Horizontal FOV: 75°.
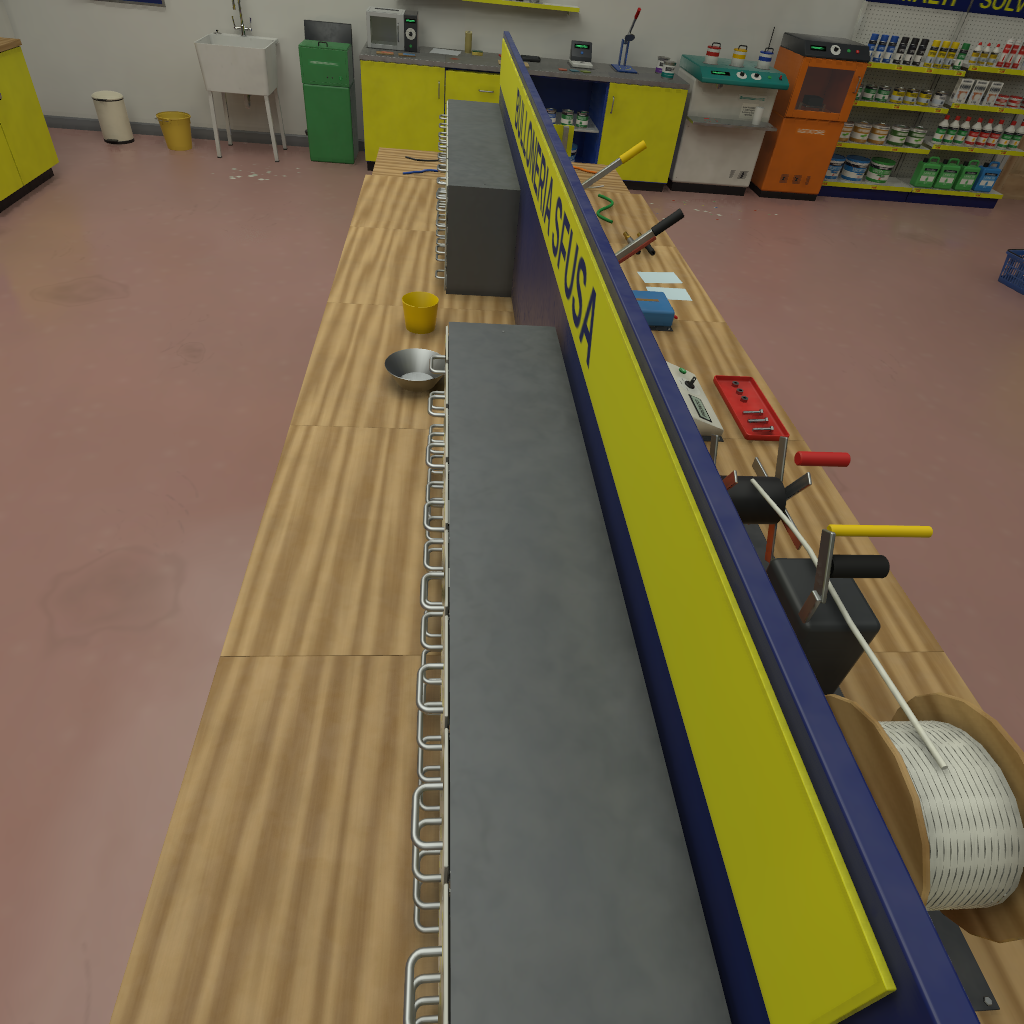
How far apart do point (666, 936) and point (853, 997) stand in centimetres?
22.1

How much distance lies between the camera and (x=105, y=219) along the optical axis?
474.6cm

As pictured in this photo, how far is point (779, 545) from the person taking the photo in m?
1.463

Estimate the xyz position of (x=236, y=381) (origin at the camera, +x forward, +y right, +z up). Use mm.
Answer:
(3366, -1386, 657)

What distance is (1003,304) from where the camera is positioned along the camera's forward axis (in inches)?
198.57

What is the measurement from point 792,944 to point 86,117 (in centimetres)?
812.9

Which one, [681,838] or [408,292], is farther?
[408,292]

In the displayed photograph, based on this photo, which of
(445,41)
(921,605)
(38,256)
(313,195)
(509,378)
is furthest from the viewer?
(445,41)

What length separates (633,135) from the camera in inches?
236.56

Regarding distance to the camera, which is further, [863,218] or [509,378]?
[863,218]

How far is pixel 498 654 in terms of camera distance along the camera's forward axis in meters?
0.767

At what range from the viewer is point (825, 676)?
1012mm

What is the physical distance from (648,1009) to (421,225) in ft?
8.920

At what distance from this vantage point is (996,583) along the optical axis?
108.38 inches

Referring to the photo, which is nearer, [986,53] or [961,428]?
[961,428]

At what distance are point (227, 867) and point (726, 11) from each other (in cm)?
750.8

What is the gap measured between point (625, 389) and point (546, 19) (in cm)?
664.0

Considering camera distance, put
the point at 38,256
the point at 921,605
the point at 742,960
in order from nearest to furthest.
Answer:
1. the point at 742,960
2. the point at 921,605
3. the point at 38,256

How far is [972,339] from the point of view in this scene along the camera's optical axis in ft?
14.841

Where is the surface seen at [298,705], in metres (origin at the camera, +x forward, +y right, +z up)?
(1.076, -0.344, -0.311)

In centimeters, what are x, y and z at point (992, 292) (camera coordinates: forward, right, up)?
(520.9, 374.2, 171.0)

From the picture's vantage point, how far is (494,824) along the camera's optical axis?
0.625 metres

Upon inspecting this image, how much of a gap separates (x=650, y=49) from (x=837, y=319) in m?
3.486
